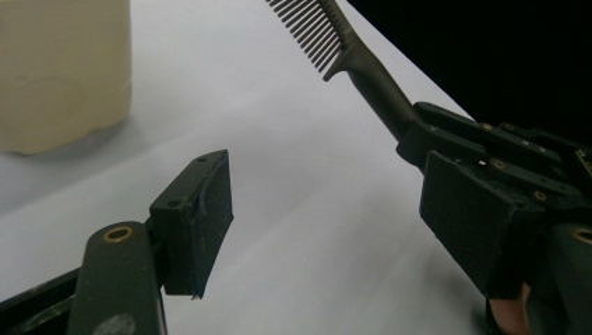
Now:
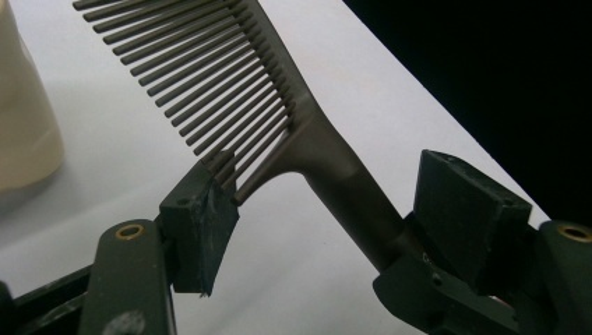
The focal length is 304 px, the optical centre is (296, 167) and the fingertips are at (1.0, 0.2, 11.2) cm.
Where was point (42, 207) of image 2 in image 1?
[114, 148]
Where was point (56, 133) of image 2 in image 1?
[129, 87]
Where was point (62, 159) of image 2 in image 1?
[128, 111]
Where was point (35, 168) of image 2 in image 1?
[113, 114]
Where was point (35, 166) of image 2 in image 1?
[113, 112]
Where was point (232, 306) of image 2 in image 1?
[265, 228]
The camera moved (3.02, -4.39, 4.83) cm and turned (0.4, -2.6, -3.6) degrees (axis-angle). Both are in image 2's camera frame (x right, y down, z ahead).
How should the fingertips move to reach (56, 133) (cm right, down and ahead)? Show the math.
Same point in image 1: (129, 87)
Lens distortion: small
With the camera's turn undone = (129, 87) rotated by (-0.4, 2.6, 3.6) degrees = (152, 81)
Parallax in x = 152 - 56 = 96 px
Pixels from centre = 152 - 296 = -144 px
Depth = (focal length · move right - pixels from centre · move ahead) / parallax = (304 · 3.02 - (-144) · 4.83) / 96 = (918.08 - (-695.52)) / 96 = 1613.6 / 96 = 16.8 cm
Right of the camera = (x - centre x) · depth / focal length = (56 - 296) · 16.8 / 304 = -13.3 cm
Down from the camera = (y - centre y) · depth / focal length = (133 - 167) · 16.8 / 304 = -1.9 cm
Offset = (right, down, depth) - fingertips = (-13.3, -1.9, 16.8) - (1.0, 0.2, 11.2) = (-14.3, -2.1, 5.6) cm
Between the fingers? no
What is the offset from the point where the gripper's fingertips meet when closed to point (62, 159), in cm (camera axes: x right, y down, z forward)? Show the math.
Same point in image 1: (128, 111)
Lens distortion: small
With the camera's turn undone = (128, 111) rotated by (-0.4, 2.6, 3.6) degrees = (149, 105)
Parallax in x = 149 - 62 = 87 px
Pixels from centre = 149 - 296 = -147 px
Depth = (focal length · move right - pixels from centre · move ahead) / parallax = (304 · 3.02 - (-147) · 4.83) / 87 = (918.08 - (-710.01)) / 87 = 1628.09 / 87 = 18.7 cm
Right of the camera ≈ -14.6 cm
Down from the camera ≈ -0.5 cm
Offset = (right, down, depth) - fingertips = (-14.6, -0.5, 18.7) - (1.0, 0.2, 11.2) = (-15.6, -0.7, 7.5) cm
Between the fingers? no
